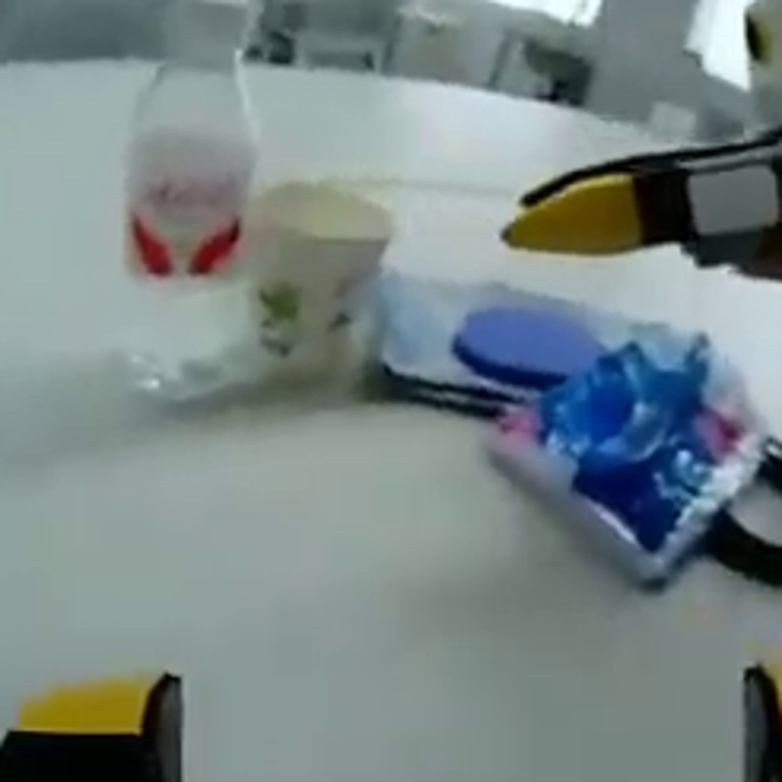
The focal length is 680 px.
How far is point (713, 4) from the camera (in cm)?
244.3
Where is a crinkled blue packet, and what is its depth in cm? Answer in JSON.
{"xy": [640, 443], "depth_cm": 30.3}
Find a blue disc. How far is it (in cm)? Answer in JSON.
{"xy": [526, 348], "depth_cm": 38.9}
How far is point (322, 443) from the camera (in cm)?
30.1
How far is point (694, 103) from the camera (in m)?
1.632
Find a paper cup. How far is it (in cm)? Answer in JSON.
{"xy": [300, 243], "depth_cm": 28.7}
